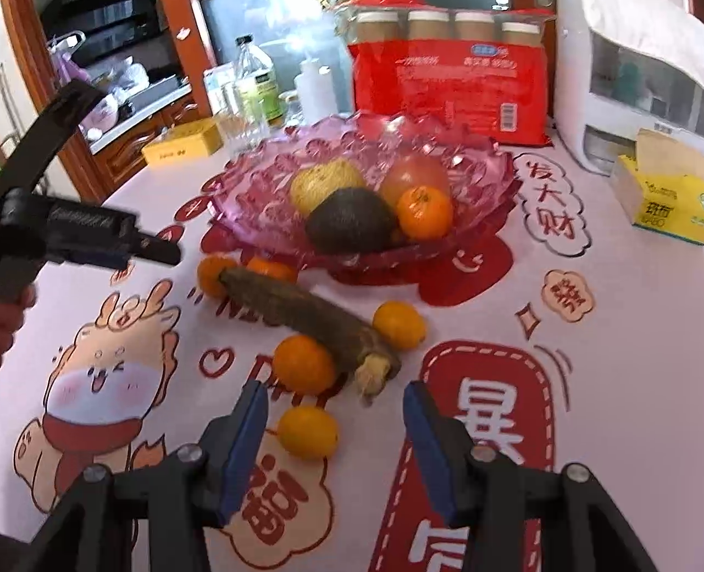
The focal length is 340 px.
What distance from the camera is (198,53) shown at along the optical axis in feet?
1.786

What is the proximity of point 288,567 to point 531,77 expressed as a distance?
0.562m

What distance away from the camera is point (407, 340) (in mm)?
210

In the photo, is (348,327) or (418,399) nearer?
(418,399)

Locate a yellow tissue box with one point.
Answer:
(666, 195)

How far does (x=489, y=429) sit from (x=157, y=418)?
0.758ft

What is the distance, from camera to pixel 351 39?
369mm

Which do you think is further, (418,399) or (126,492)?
(418,399)

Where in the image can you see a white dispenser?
(631,88)

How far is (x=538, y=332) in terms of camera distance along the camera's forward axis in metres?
0.219

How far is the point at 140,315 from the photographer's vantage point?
0.931ft

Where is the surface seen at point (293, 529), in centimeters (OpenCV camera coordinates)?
(-3.1, 13.7, 15.1)

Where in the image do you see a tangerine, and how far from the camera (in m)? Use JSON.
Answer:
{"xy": [425, 212], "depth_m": 0.240}

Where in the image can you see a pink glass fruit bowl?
[488,165]

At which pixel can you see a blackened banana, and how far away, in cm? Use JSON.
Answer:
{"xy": [312, 316], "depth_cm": 21.0}

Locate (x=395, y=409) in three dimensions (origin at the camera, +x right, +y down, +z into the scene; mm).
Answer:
(28, 76, 197)

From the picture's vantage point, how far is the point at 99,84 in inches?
44.13

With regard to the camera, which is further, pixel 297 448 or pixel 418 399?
pixel 297 448

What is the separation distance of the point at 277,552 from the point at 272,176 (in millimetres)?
338

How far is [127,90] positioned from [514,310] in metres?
1.778

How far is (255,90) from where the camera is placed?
19.93 inches

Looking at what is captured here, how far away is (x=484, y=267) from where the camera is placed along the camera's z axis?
26.9 cm
